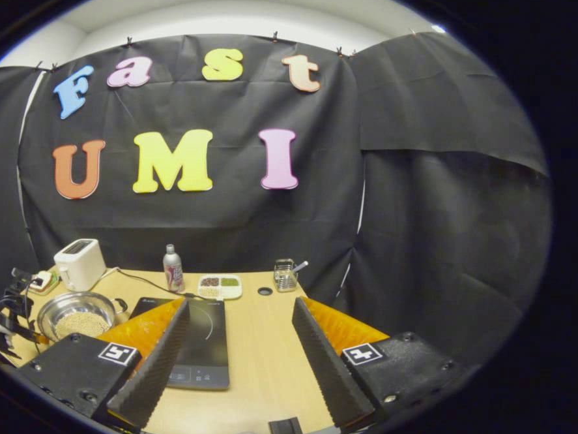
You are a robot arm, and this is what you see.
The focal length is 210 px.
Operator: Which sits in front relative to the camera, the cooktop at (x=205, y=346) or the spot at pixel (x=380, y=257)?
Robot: the cooktop at (x=205, y=346)
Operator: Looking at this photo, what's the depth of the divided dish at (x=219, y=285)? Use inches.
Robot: 27.5 in
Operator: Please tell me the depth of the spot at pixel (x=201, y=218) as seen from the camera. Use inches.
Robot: 31.8 in
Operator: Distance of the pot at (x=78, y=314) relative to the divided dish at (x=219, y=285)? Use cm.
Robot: 52.5 cm
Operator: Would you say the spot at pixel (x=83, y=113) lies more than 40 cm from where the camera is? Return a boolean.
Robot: true
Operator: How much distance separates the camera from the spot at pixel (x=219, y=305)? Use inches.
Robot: 21.3 in
